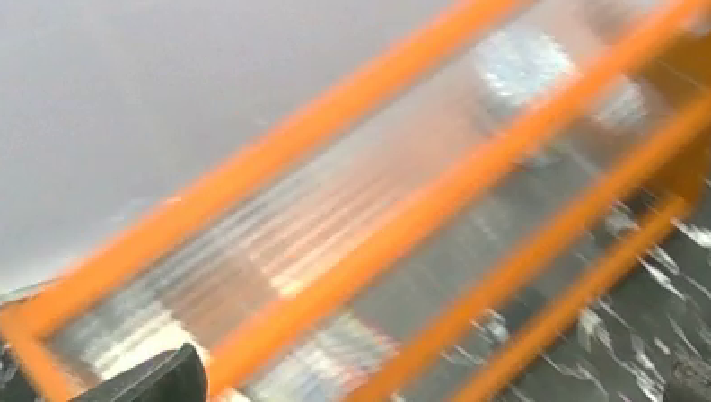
The direct distance between the surface at (x=426, y=135) and the surface at (x=148, y=298) works out to 0.163 m.
The direct distance between the surface at (x=67, y=216) and the surface at (x=97, y=232) works out to 0.035 m.
The direct distance between the surface at (x=535, y=60) and the surface at (x=406, y=189) works out to 0.113 m.
Out of the surface at (x=97, y=232) and the surface at (x=675, y=356), the one further from the camera is the surface at (x=97, y=232).
Looking through the camera, the surface at (x=426, y=135) is about 0.418 m away.
The z-distance from the camera to the surface at (x=406, y=189) is 0.399 m.
In this photo, of the surface at (x=535, y=60) and the surface at (x=67, y=216), the one closer to the camera is the surface at (x=535, y=60).
Seen from the camera, the surface at (x=148, y=298) lies at a depth of 0.377 m.
